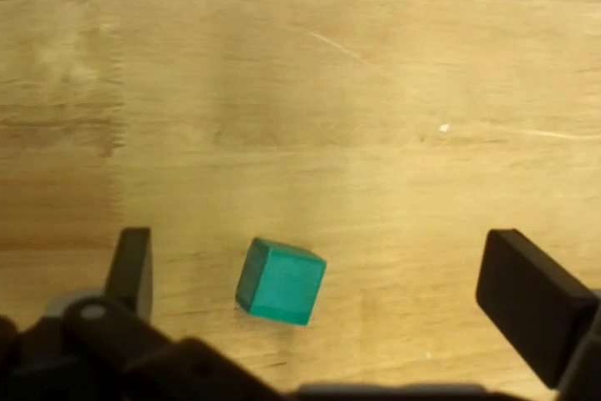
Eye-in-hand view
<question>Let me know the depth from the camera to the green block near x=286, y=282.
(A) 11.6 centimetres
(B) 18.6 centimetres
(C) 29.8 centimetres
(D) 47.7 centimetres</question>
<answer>C</answer>
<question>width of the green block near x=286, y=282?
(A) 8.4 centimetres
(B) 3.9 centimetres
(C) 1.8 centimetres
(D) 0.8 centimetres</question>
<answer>B</answer>
